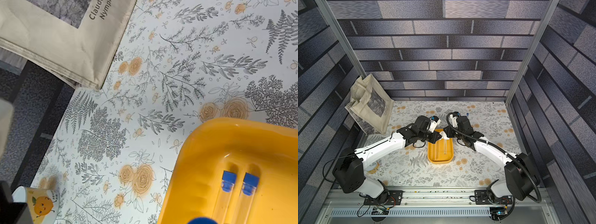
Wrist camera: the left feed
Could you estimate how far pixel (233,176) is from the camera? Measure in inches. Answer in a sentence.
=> Pixel (233,176) sits 9.8 in from the camera.
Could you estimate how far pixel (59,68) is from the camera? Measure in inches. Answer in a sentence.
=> Pixel (59,68) sits 21.4 in from the camera.
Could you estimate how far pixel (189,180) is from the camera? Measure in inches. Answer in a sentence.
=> Pixel (189,180) sits 10.0 in from the camera.
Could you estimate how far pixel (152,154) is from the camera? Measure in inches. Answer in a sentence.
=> Pixel (152,154) sits 14.7 in from the camera.
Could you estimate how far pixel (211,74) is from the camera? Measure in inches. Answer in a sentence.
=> Pixel (211,74) sits 13.3 in from the camera.
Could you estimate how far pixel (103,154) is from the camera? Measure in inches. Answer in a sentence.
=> Pixel (103,154) sits 18.4 in from the camera.
